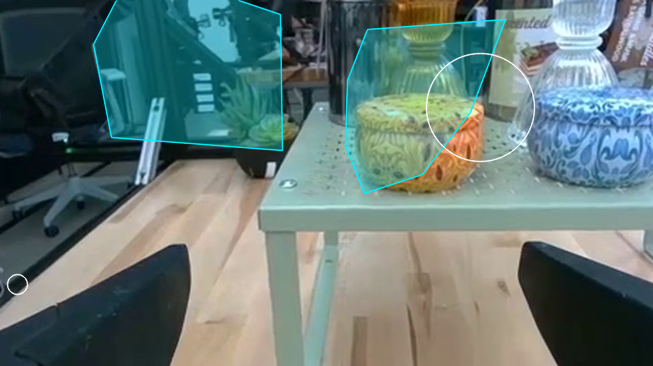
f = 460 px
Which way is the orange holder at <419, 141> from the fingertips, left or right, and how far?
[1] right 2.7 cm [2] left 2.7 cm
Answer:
1
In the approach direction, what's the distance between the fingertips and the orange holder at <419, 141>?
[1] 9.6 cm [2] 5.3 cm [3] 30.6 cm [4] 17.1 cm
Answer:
1
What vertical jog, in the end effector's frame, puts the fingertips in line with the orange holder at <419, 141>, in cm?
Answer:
up 0.9 cm
